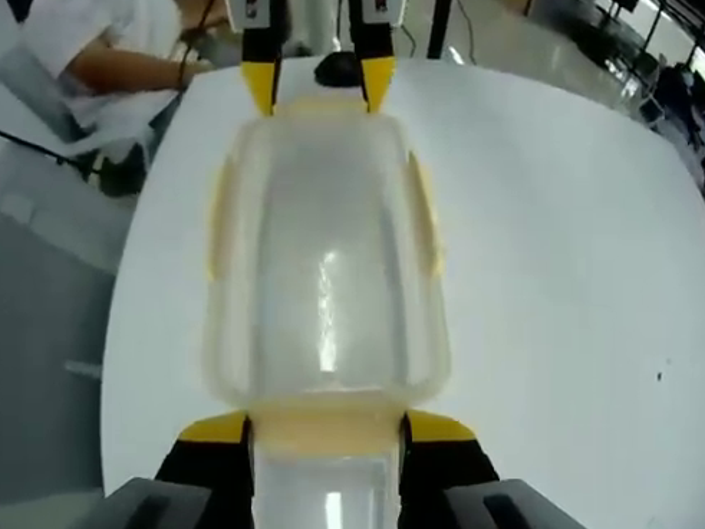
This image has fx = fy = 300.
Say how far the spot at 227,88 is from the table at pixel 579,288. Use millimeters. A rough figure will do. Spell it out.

Four hundred eighty-nine millimetres

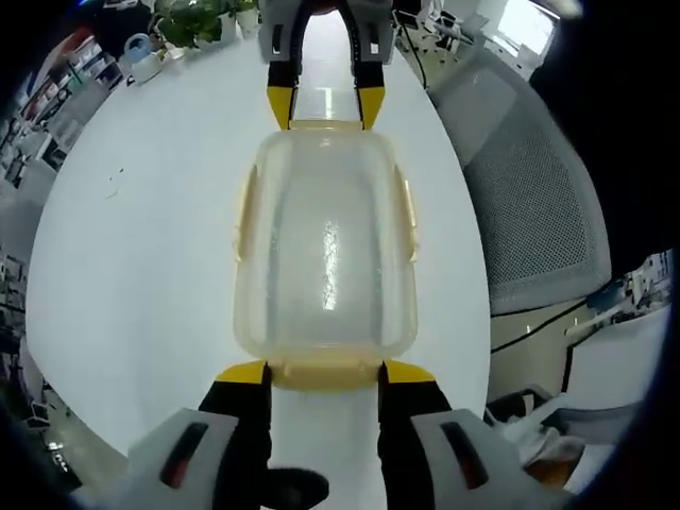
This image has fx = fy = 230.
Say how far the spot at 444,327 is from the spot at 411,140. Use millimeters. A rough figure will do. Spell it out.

Two hundred sixty millimetres

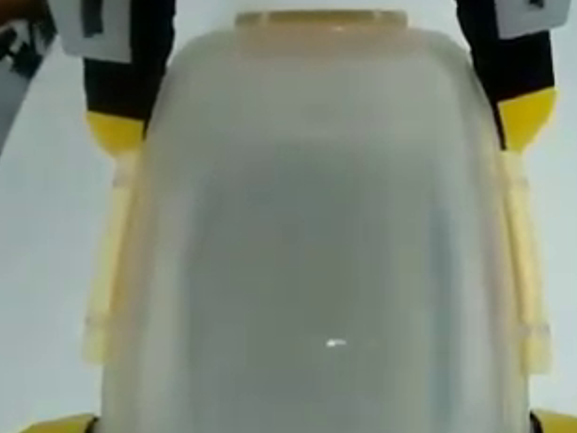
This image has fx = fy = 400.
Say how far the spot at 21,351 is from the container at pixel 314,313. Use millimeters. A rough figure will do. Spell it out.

One hundred fifty-nine millimetres

